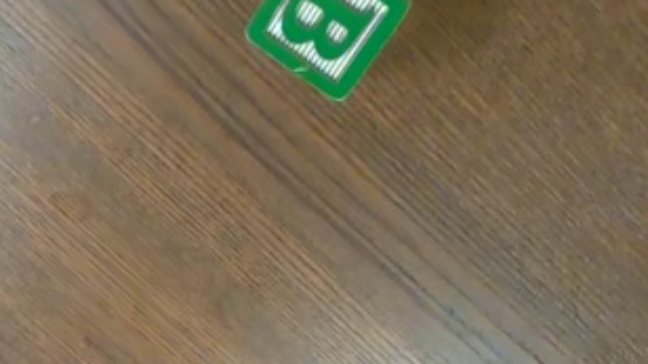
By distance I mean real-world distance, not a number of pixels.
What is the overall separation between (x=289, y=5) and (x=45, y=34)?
0.087 m

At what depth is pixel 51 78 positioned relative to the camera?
212 millimetres

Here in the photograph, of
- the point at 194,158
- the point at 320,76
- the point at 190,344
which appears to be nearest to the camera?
the point at 320,76

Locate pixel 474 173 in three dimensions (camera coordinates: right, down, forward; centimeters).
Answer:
(4.5, -0.2, 20.4)

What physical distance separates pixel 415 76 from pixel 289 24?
47mm

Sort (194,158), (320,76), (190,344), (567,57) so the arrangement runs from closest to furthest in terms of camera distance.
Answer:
(320,76)
(567,57)
(194,158)
(190,344)

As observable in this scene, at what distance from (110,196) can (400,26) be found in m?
0.107

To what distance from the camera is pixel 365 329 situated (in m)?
0.226

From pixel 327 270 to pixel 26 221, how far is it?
0.339 ft

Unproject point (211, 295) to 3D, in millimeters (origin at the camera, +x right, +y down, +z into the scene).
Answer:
(-38, 38, 230)

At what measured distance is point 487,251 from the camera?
21.2 cm

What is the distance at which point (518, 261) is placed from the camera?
21.2cm

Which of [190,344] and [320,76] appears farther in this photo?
[190,344]

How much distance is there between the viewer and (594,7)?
185mm

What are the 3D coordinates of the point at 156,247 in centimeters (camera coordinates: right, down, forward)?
(-5.6, 2.2, 22.6)

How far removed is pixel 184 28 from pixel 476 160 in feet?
0.310

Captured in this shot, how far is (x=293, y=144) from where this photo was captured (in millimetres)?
209

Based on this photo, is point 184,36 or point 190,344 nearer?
point 184,36

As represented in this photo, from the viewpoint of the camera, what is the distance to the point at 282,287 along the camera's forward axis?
0.225 metres

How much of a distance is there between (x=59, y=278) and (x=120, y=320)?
1.01 inches

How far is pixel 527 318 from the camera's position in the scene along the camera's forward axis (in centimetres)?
21.8

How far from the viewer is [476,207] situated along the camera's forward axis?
8.18 inches

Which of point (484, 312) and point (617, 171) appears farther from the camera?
point (484, 312)
